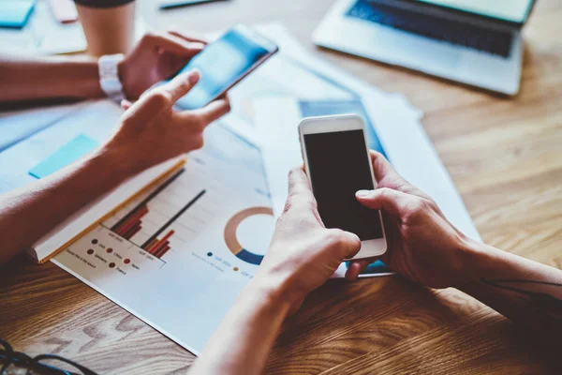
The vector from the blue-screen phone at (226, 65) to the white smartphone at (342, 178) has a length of 19.7 cm.
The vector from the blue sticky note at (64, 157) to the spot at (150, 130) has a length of 9.0 cm.
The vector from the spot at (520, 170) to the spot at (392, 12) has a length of 28.5 cm.
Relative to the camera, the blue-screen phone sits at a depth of 69.5 cm.
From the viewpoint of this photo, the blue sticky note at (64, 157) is 63.9 cm away.
